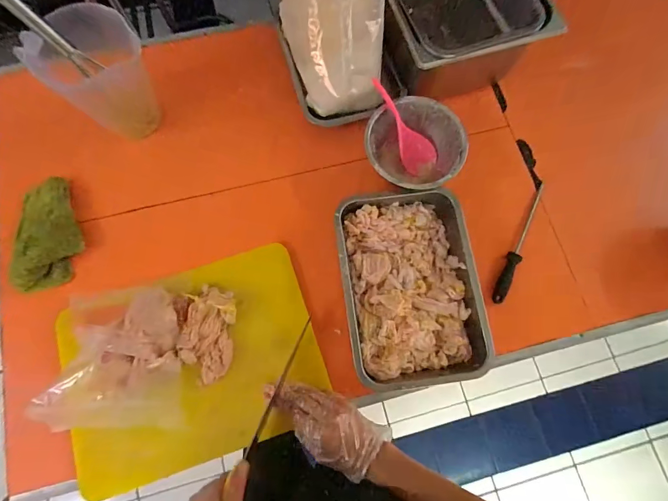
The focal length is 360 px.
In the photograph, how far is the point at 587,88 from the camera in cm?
94.6

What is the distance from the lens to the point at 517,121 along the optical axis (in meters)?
1.159

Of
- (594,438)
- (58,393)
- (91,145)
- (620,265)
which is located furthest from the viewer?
(594,438)

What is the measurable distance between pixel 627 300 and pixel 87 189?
1114 mm

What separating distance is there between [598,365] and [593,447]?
0.286m

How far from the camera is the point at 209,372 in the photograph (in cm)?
56.5

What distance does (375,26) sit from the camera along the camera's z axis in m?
0.553

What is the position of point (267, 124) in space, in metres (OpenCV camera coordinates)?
(-0.149, -0.281, 0.805)

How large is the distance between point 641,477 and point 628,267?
1.012m

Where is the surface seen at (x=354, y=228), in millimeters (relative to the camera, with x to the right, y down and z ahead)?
(35, -37, 613)

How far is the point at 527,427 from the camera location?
128.6cm

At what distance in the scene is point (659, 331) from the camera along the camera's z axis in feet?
4.520

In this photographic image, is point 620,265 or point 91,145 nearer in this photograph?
point 91,145

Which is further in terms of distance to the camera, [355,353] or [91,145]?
[91,145]

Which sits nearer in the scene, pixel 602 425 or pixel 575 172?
pixel 575 172

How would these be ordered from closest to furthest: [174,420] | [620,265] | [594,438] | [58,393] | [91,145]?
[58,393] < [174,420] < [91,145] < [620,265] < [594,438]

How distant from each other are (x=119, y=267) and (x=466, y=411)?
4.025ft

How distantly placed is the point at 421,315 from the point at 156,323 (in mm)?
420

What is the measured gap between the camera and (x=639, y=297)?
717mm

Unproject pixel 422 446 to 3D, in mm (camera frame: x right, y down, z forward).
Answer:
(323, 713, 1315)

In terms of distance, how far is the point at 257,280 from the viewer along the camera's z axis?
63.5 centimetres

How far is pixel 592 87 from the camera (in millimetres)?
936

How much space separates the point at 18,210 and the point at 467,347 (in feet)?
2.671
